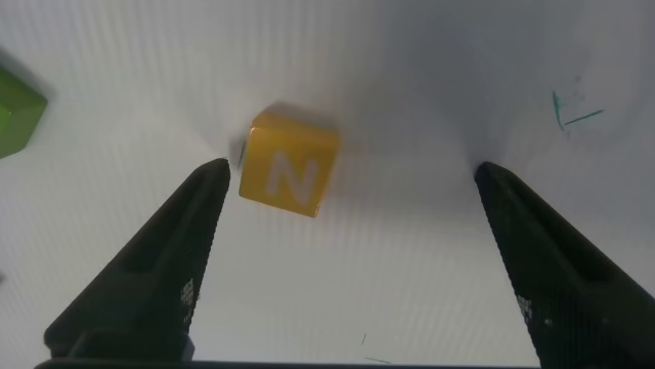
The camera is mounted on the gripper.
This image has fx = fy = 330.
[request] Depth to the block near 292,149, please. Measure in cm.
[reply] About 11 cm.
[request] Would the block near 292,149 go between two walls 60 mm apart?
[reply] Yes.
